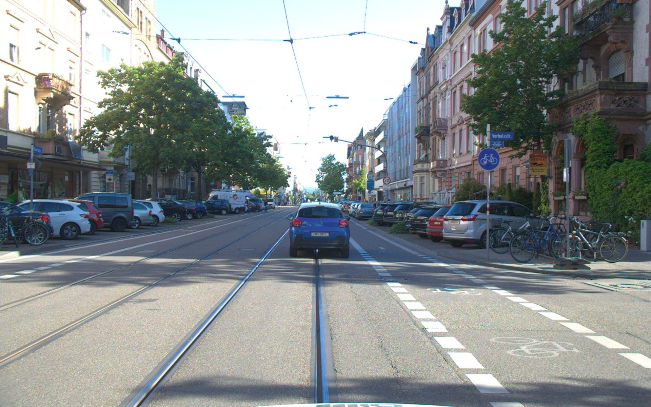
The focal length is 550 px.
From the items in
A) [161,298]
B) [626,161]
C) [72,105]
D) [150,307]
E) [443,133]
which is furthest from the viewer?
[443,133]

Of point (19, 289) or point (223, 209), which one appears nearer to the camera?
point (19, 289)

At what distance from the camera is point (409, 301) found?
858cm

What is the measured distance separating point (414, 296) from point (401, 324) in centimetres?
208

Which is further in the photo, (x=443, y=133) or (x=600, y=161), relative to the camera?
(x=443, y=133)

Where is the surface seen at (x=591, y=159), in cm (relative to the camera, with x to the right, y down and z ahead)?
(981, -147, 2057)

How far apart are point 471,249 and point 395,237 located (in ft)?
25.0

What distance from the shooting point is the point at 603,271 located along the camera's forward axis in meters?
12.6

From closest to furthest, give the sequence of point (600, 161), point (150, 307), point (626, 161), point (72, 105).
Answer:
point (150, 307)
point (626, 161)
point (600, 161)
point (72, 105)

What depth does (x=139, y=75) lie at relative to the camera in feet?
113

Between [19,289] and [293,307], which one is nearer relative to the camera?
[293,307]

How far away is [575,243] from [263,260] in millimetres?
8276

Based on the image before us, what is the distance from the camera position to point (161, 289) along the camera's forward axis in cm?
956

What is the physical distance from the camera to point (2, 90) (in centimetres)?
2999

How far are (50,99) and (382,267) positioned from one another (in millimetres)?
28789

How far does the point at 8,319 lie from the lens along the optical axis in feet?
23.4

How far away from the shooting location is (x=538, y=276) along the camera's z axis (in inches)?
476

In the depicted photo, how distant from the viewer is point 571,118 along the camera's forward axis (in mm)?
23032

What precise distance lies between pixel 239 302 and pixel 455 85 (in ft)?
147

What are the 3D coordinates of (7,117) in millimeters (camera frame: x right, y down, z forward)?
(-17979, -4364, 30452)

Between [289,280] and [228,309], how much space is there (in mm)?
2713

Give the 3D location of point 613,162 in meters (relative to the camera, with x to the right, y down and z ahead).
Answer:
(10.57, -1.32, 20.46)

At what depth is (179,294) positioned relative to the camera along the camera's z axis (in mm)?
8952
